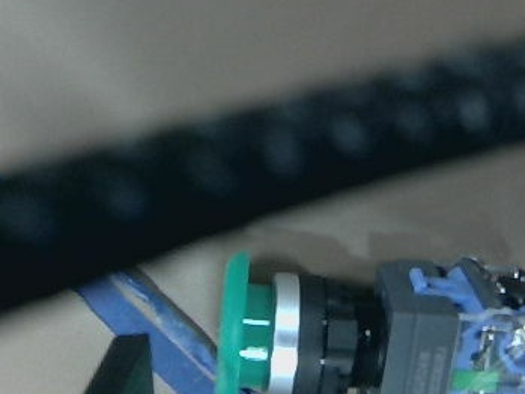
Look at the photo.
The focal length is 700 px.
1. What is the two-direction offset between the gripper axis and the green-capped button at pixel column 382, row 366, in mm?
Right by 6 mm, down by 6 mm.
